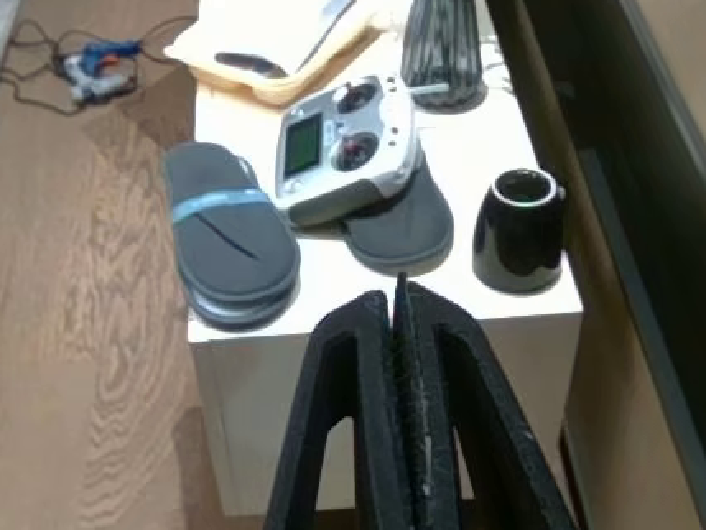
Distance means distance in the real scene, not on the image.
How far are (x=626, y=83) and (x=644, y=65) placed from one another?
5.8cm

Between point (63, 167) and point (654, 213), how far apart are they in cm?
114.4

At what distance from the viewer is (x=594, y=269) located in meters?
1.16

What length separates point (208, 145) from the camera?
116.8 cm

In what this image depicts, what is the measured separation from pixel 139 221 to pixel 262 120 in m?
0.57

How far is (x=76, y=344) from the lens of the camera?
1.53 meters

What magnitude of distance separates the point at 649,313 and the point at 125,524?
693mm

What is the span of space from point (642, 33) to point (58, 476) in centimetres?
88.9

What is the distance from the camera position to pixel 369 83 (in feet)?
3.78

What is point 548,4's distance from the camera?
1300mm

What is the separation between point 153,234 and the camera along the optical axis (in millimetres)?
1708

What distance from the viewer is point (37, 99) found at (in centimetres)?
198.4

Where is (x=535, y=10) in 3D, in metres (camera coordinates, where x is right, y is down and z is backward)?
(0.223, -0.317, -1.366)

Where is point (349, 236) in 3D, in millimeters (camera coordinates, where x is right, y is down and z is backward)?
(-7, -29, -1068)

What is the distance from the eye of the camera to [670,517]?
0.97m

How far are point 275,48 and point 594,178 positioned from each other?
396 millimetres

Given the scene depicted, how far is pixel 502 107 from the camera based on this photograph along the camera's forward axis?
126.8 centimetres

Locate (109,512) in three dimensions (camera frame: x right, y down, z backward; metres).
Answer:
(-0.315, 0.313, -1.317)
